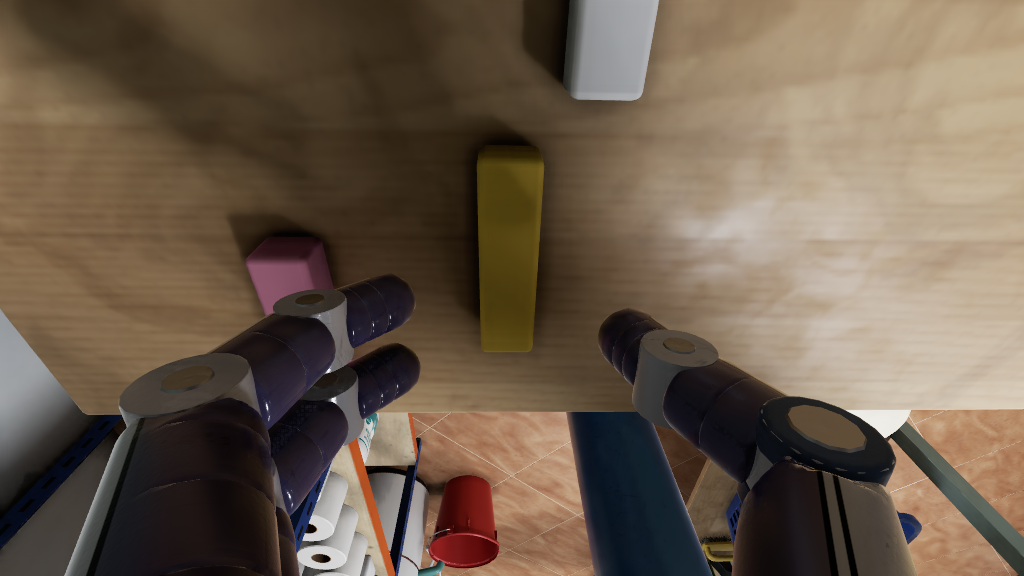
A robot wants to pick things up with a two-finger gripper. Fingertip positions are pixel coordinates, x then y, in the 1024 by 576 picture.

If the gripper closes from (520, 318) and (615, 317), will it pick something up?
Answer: No

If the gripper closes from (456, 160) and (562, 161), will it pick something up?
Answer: Yes

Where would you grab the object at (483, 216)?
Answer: [[453, 248], [560, 248]]

